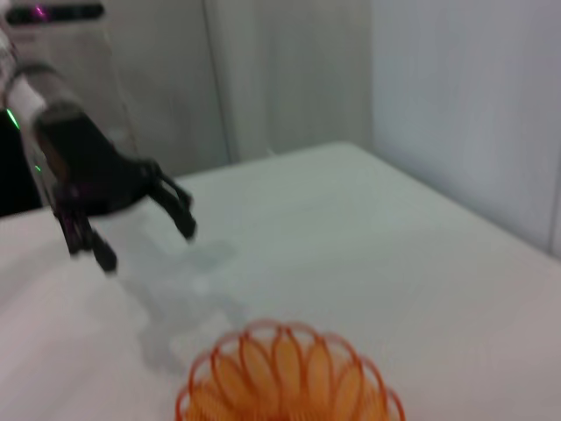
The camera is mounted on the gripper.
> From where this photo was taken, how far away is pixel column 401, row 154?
Roughly 0.826 meters.
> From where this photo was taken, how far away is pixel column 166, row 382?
Roughly 0.441 meters.
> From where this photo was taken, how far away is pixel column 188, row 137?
Roughly 2.088 meters.
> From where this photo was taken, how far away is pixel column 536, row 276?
Roughly 0.538 meters.
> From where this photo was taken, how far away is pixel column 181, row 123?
Roughly 2.052 meters.
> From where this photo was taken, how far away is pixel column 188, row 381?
Roughly 0.439 meters.
